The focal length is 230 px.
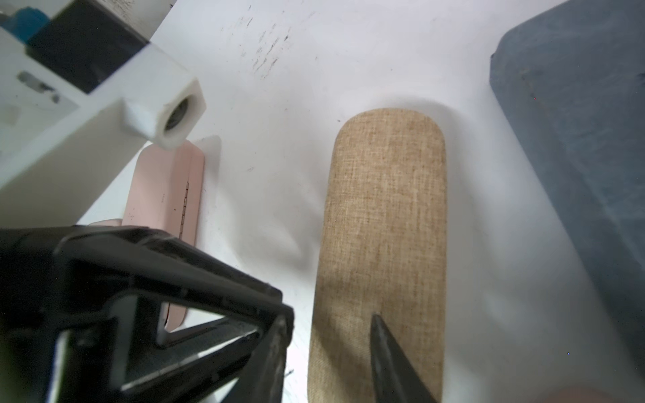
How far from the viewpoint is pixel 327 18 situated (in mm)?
207

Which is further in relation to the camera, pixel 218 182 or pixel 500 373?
pixel 218 182

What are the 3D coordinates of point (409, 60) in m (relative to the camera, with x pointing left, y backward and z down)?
(-0.062, -0.161, -0.093)

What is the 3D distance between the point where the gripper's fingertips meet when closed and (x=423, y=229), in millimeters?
59

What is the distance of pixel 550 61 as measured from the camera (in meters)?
0.10

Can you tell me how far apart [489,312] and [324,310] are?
8.1cm

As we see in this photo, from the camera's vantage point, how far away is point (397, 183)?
0.11 meters

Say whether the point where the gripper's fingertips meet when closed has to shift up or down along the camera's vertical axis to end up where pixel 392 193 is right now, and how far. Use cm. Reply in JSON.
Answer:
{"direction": "up", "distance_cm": 5.4}

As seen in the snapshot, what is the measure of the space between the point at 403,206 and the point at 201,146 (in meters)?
0.21

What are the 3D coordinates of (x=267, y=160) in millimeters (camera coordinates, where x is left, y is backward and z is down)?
(46, -191, -31)

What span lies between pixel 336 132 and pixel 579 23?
12.5cm

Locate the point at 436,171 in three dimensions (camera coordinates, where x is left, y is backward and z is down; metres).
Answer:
(-0.054, -0.107, -0.013)

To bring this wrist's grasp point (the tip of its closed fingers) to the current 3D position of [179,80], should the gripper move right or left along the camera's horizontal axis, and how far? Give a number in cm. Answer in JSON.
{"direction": "left", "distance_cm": 5.5}

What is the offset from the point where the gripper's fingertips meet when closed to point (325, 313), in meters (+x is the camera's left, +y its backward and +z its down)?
(-0.001, -0.008, -0.002)

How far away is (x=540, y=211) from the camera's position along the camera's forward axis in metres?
0.11

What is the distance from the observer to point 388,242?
10.0cm

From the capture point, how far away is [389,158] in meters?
0.11

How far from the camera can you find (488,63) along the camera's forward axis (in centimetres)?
13.9

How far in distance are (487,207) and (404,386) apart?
0.10 meters

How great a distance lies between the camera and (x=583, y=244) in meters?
0.10

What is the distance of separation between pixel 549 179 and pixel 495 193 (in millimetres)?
21

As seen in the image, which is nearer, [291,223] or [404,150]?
[404,150]

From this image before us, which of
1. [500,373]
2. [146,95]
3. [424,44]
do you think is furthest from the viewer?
[424,44]

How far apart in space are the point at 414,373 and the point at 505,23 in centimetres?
19.0

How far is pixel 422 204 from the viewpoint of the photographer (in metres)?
0.10

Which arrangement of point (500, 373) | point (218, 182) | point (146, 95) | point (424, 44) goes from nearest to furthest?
point (146, 95) < point (500, 373) < point (424, 44) < point (218, 182)
